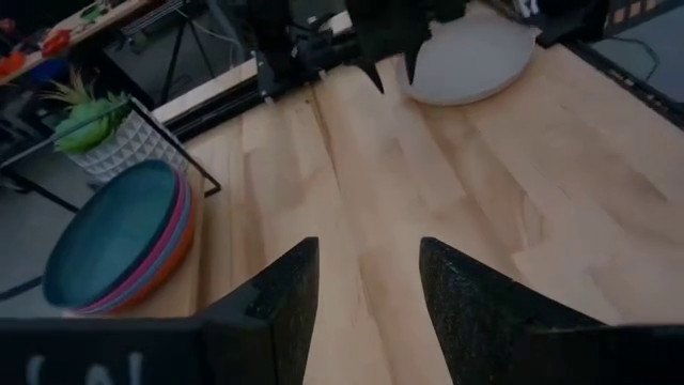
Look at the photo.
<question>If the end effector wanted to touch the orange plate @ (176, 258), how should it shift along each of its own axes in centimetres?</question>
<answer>left by 20.1 centimeters, down by 14.3 centimeters, forward by 24.4 centimeters</answer>
